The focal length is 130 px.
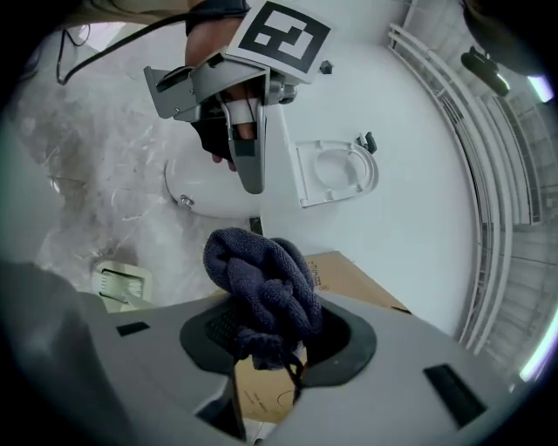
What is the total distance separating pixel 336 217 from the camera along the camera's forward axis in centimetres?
92.8

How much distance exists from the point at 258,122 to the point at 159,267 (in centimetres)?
46.0

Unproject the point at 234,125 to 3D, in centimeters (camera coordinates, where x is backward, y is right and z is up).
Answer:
(-9.9, -4.1, 9.0)

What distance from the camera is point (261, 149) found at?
0.114m

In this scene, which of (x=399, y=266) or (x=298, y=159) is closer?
(x=298, y=159)

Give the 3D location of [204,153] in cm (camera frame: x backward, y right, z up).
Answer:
(-29.2, -19.7, 18.4)

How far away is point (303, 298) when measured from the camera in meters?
0.076

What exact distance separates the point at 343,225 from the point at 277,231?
49.4 cm

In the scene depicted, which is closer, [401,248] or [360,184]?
[360,184]

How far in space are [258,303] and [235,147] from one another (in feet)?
0.419

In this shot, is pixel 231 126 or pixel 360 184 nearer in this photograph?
pixel 231 126

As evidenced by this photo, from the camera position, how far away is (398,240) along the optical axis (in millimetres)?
839

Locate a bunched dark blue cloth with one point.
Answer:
(261, 280)

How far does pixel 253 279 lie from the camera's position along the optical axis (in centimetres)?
7.8

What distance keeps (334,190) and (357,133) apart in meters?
0.702

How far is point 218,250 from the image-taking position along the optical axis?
86 mm

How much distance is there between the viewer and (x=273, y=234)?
1.014 m

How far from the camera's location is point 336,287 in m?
0.395
